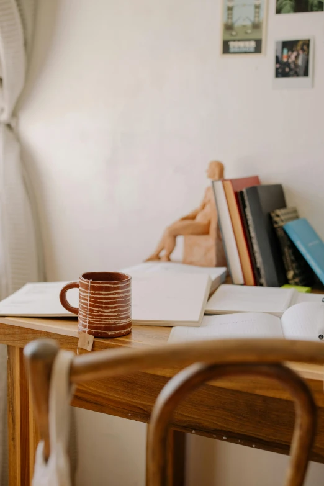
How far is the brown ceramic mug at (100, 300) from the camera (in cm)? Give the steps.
Edges: (59, 300), (131, 300)
True span ≈ 11.6 cm
Span in pixels = 131 - 59 = 72 px
Focal length ≈ 490 px
Distance from the camera = focal length × true span / span in pixels = 490 × 11.6 / 72 = 78.9 cm
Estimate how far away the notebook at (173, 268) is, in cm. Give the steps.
Edges: (120, 270), (224, 280)
True span ≈ 25.7 cm
Span in pixels = √((224 - 120)² + (280 - 270)²) = 104 px
Distance from the camera = focal length × true span / span in pixels = 490 × 25.7 / 104 = 121.1 cm
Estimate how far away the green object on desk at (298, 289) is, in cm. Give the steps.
Edges: (282, 286), (311, 290)
True span ≈ 6.8 cm
Span in pixels = √((311 - 282)² + (290 - 286)²) = 29 px
Distance from the camera = focal length × true span / span in pixels = 490 × 6.8 / 29 = 114.9 cm
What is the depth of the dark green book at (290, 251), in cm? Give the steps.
Edges: (283, 208), (303, 286)
True span ≈ 19.1 cm
Span in pixels = √((303 - 283)² + (286 - 208)²) = 81 px
Distance from the camera = focal length × true span / span in pixels = 490 × 19.1 / 81 = 115.5 cm
